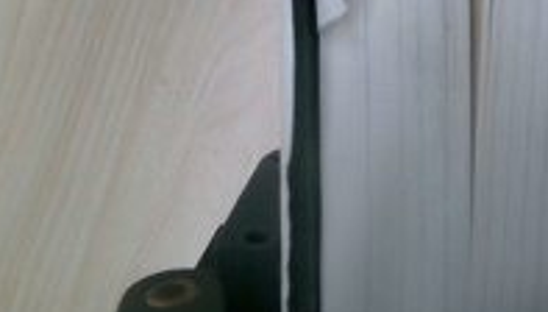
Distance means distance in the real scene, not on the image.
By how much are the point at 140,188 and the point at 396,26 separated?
0.783 ft

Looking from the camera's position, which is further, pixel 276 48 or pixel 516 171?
pixel 276 48

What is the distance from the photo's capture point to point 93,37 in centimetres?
29.7

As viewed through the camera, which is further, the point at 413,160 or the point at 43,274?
the point at 43,274

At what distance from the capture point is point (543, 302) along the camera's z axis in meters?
0.064

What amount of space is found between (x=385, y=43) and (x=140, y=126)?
0.778 ft

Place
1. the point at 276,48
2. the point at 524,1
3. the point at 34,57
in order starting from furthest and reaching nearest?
1. the point at 34,57
2. the point at 276,48
3. the point at 524,1

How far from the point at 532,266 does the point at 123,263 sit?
0.248m

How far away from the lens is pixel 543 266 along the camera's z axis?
6.3 cm

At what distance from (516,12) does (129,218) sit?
0.250 meters

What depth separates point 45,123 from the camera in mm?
300

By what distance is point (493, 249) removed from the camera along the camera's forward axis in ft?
0.210

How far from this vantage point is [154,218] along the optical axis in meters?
0.288

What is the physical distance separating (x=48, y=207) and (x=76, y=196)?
0.045 ft

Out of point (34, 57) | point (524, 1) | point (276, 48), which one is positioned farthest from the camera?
point (34, 57)

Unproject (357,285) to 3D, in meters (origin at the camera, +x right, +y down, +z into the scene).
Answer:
(0.010, 0.015, 0.069)

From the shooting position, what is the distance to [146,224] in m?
0.288

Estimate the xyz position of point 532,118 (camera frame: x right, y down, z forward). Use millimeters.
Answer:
(28, -4, 61)

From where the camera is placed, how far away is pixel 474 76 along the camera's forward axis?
63mm

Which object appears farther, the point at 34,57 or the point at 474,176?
the point at 34,57

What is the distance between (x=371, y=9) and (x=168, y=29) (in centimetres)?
23.6

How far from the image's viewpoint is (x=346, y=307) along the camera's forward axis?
70 millimetres

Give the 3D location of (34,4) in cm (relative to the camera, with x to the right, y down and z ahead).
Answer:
(-10.8, -7.0, 30.3)
